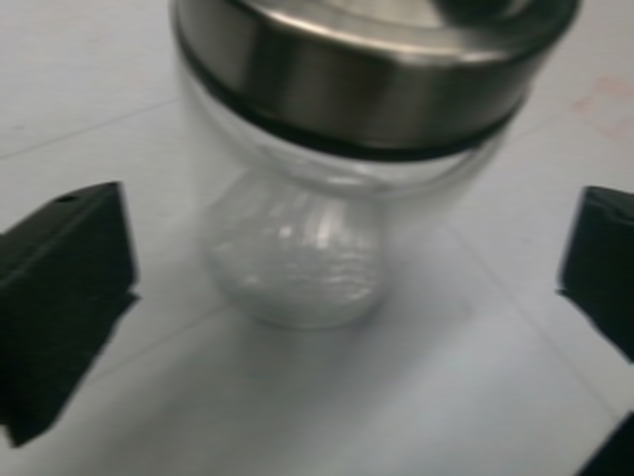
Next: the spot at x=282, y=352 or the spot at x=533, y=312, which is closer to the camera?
spot at x=282, y=352

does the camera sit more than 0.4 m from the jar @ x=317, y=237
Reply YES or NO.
NO

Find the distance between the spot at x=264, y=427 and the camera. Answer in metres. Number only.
0.126

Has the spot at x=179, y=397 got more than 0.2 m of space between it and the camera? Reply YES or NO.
NO

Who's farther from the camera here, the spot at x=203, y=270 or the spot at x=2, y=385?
spot at x=203, y=270

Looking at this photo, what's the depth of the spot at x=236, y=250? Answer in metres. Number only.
0.153

